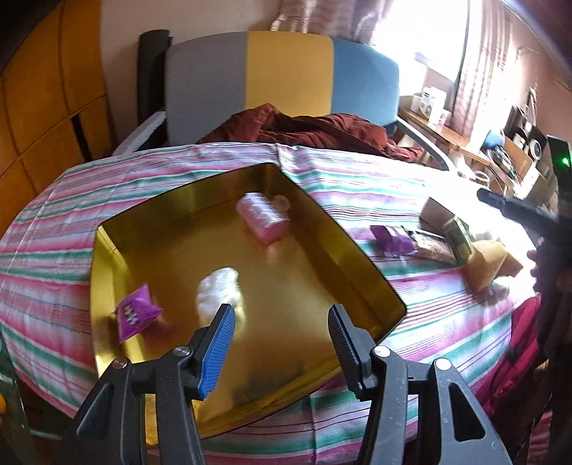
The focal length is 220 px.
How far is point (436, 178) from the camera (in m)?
0.468
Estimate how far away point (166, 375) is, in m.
0.060
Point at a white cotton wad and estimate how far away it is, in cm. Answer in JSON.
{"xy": [218, 290], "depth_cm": 19.0}
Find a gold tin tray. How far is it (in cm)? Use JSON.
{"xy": [118, 250], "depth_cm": 25.6}
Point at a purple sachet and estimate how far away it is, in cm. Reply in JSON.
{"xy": [137, 315], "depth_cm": 17.3}
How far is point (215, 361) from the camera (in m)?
0.082
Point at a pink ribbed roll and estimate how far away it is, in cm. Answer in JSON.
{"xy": [262, 216], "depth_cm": 25.8}
